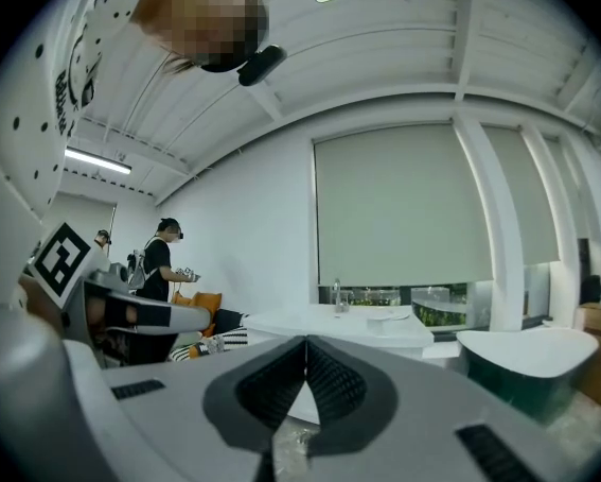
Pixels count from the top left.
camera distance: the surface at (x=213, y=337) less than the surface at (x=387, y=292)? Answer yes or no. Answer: Yes
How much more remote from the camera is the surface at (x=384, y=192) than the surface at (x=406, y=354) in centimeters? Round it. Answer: 78
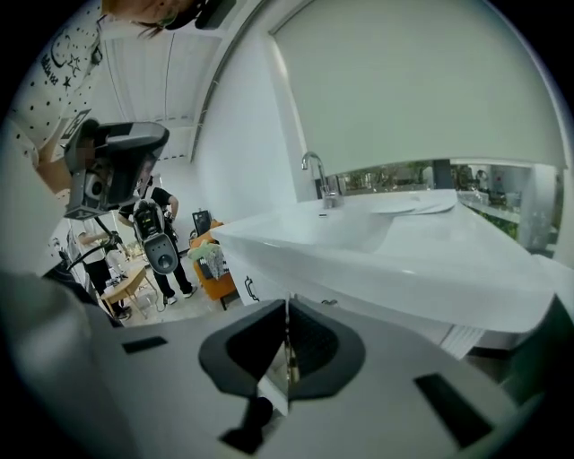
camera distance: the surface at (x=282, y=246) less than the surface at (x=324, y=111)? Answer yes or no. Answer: Yes
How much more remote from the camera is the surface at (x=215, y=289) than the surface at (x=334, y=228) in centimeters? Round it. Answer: 48
